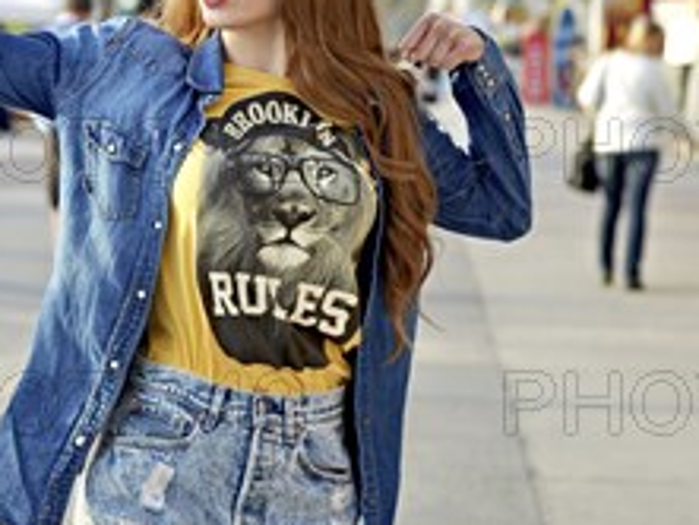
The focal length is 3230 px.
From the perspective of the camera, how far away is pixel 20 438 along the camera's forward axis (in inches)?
176

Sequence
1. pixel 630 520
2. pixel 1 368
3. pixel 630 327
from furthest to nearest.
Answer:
pixel 630 327
pixel 1 368
pixel 630 520

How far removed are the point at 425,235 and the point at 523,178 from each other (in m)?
0.30

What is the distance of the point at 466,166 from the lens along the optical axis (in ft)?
15.6

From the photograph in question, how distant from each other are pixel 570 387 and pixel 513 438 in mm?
1806

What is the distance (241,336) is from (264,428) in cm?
13

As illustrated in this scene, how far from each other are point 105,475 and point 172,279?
283 mm

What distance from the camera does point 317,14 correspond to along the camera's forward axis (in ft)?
14.6

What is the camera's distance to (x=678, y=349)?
52.9ft

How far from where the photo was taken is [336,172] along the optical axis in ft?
14.5

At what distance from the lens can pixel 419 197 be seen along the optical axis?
4.50 metres

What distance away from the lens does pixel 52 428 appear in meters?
4.43

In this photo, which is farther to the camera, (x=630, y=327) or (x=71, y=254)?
(x=630, y=327)

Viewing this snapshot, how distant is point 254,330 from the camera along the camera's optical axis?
4.36 meters

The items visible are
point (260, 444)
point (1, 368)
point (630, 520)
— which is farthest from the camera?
point (1, 368)

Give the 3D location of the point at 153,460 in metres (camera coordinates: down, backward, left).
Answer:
(0.27, -4.34, 0.26)

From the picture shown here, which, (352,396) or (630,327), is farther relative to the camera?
(630,327)

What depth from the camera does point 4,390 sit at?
1348 cm

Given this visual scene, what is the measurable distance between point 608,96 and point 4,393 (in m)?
7.05

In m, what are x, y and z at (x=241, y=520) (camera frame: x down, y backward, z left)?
(0.35, -4.36, 0.14)

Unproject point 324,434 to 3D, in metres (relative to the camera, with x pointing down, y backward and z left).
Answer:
(0.24, -4.42, 0.03)

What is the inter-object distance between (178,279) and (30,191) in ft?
85.4

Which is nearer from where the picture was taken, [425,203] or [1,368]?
[425,203]
